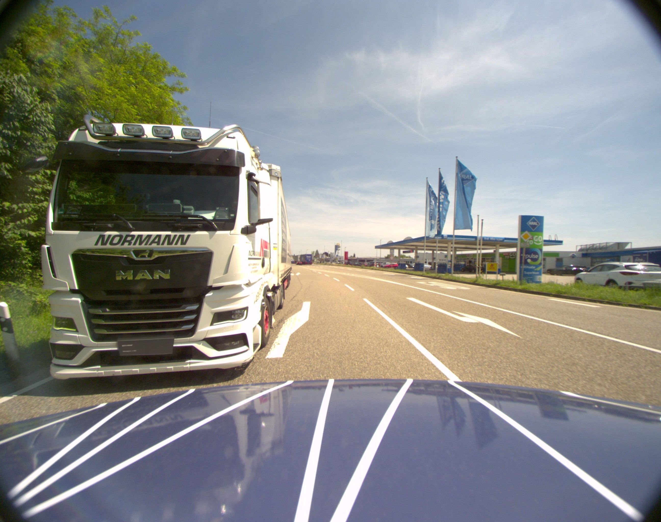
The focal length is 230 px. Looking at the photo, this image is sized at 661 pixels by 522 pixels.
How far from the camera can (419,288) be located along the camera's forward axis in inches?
520

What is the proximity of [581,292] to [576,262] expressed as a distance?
40907 millimetres

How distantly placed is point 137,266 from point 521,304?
36.6 ft

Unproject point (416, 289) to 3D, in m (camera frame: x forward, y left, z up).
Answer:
(12.65, -4.60, -1.43)

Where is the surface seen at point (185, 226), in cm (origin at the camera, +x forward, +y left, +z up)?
(296, 187, 48)

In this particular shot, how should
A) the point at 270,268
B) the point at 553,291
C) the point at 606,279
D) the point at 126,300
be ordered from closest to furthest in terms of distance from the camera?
the point at 126,300, the point at 270,268, the point at 553,291, the point at 606,279

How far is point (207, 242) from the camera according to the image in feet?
9.43

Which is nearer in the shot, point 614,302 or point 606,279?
point 614,302

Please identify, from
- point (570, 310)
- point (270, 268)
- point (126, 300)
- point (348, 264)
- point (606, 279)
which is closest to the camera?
point (126, 300)

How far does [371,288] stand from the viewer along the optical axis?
13.8 m

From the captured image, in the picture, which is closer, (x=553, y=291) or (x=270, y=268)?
(x=270, y=268)

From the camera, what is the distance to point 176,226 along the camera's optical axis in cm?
284

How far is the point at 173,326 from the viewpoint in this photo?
2876mm

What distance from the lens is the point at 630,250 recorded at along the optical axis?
30.4 meters

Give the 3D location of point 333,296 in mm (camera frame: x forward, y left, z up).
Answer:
(11056, -101, -1574)

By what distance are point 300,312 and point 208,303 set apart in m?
4.91

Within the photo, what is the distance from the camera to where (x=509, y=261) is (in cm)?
4384

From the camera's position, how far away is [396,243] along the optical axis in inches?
1804

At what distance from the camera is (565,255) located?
127ft

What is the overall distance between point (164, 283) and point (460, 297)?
34.7 feet

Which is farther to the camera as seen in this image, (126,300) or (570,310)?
(570,310)

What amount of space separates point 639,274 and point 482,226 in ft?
23.6

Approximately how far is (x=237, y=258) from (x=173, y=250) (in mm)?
746
